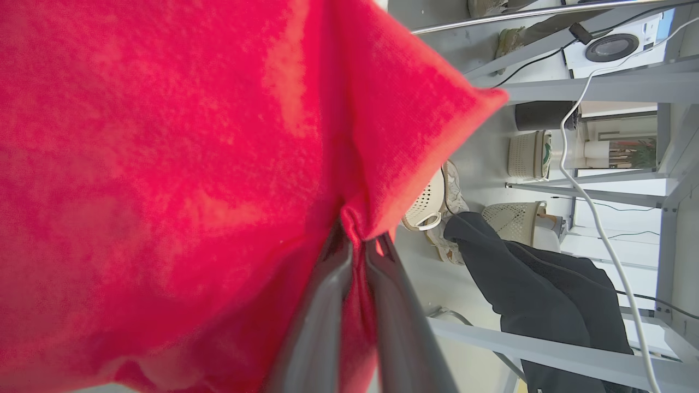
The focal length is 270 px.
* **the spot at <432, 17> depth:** 0.98m
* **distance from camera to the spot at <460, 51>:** 1.14m
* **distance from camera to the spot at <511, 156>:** 1.53m
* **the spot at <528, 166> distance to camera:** 1.46m
